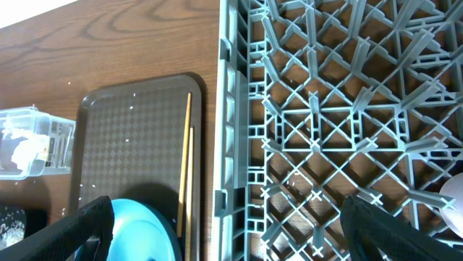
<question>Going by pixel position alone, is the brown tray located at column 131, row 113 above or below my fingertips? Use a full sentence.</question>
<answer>In the photo, the brown tray located at column 131, row 113 is above the fingertips.</answer>
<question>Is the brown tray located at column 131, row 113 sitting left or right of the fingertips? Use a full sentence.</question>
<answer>Relative to the end effector, the brown tray located at column 131, row 113 falls on the left.</answer>
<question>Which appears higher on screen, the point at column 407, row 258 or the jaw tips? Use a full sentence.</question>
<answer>In the photo, the jaw tips appear higher than the point at column 407, row 258.</answer>
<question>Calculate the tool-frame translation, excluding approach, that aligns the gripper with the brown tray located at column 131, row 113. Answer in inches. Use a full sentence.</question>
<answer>The alignment correction needed for the brown tray located at column 131, row 113 in the gripper frame is 7.6in left and 3.6in down.</answer>
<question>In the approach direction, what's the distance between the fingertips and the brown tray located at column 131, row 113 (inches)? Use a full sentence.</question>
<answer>Projected onto the approach axis, the distance from the fingertips to the brown tray located at column 131, row 113 comes to 14.0in.</answer>
